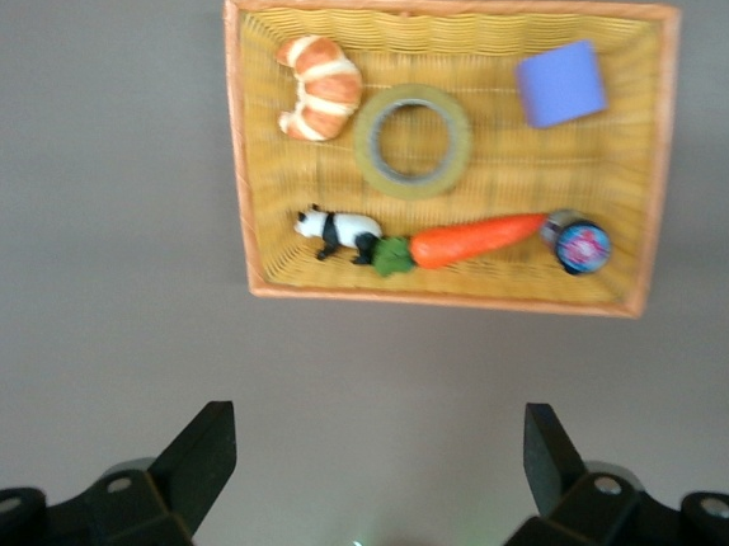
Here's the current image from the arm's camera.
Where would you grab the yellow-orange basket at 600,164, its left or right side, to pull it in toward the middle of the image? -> Left.
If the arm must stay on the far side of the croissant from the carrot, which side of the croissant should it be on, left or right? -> Left.
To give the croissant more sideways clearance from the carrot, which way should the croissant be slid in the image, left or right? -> Left.
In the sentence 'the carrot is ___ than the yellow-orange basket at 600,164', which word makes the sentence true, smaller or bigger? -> Smaller.
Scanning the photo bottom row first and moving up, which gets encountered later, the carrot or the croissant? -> The croissant.
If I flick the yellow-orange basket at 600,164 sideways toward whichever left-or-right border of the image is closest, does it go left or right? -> Right.
